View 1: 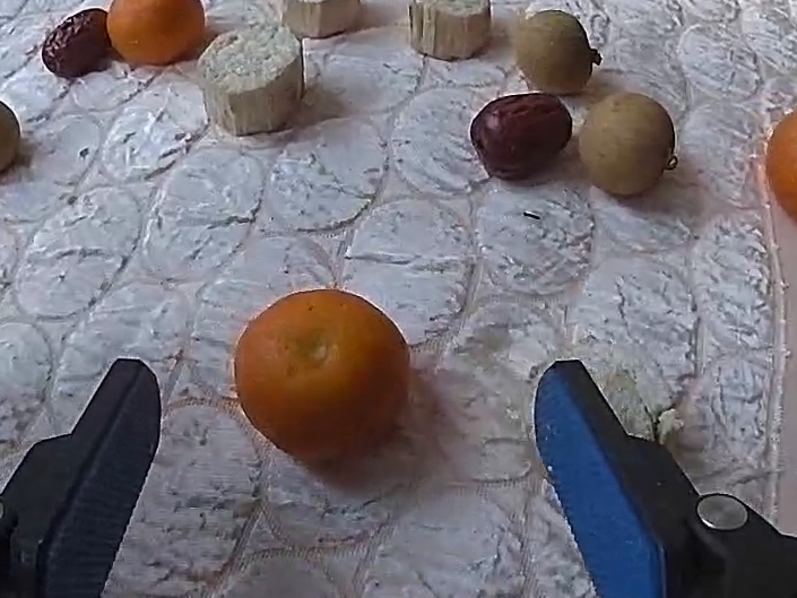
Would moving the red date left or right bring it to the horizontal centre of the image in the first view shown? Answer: Right
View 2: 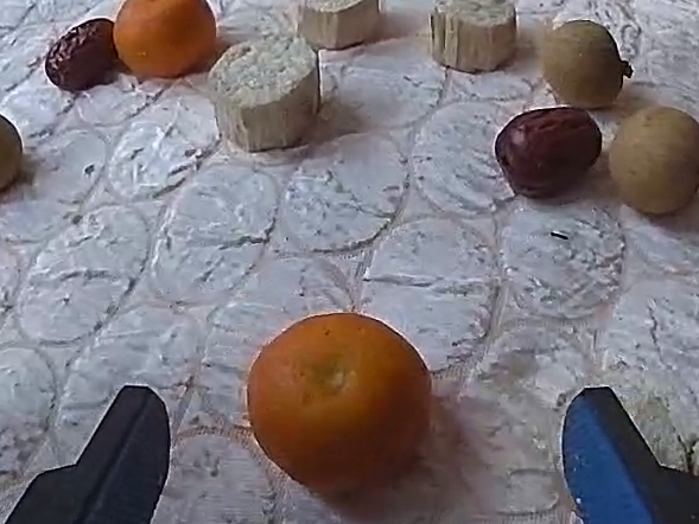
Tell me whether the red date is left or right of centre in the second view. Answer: Left
